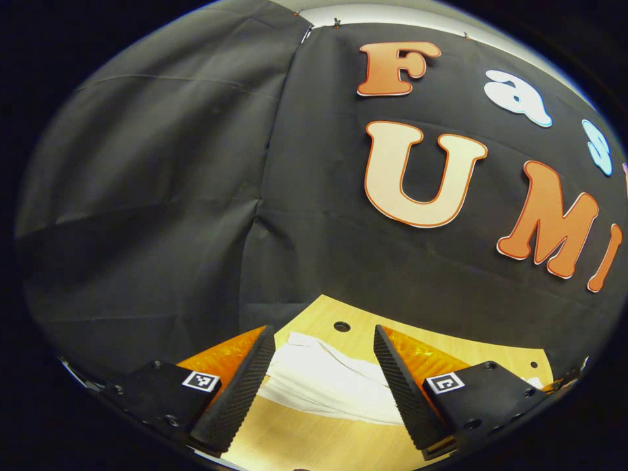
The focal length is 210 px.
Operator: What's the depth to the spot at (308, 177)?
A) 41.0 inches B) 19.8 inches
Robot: B
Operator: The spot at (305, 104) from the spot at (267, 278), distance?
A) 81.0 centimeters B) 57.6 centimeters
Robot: B
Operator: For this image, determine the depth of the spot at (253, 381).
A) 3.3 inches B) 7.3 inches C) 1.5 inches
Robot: A
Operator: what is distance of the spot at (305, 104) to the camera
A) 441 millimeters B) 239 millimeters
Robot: A
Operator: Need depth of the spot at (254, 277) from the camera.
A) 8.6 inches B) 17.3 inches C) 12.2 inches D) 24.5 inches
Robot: D
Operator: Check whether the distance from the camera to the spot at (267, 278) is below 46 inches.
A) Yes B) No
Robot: A
